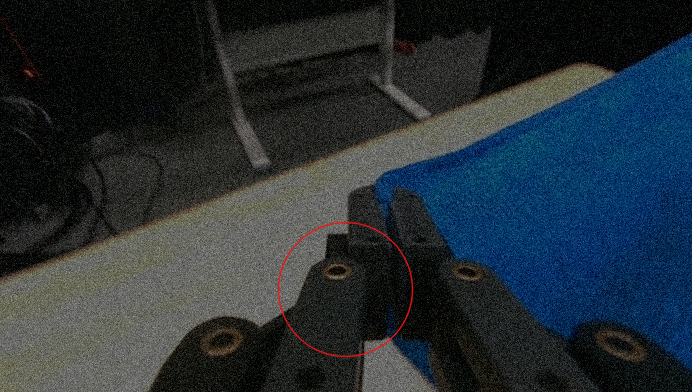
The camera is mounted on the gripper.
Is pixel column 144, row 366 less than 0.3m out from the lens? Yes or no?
yes
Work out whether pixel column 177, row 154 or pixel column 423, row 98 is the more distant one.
pixel column 423, row 98
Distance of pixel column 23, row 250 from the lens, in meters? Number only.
1.08
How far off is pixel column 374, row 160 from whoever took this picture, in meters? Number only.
0.38
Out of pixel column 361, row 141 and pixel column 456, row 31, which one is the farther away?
pixel column 456, row 31
